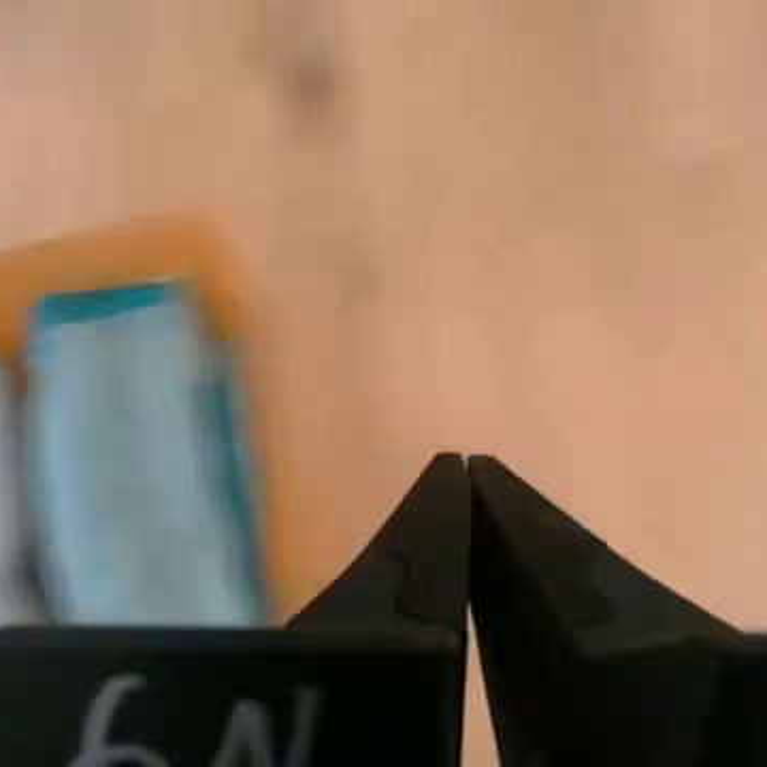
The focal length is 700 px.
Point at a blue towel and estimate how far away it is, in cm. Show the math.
Position in the image: (150, 561)
Endpoints: (34, 469), (240, 451)
Size in the image = sqrt((240 - 34)^2 + (469 - 451)^2) = 207 px
Real size ≈ 7.0 cm
Distance from the camera = focal length * real size / size in the image = 700 * 7.0 / 207 = 23.7 cm
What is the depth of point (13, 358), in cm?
25.1
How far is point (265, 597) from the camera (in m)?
0.256
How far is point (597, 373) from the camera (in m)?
0.279
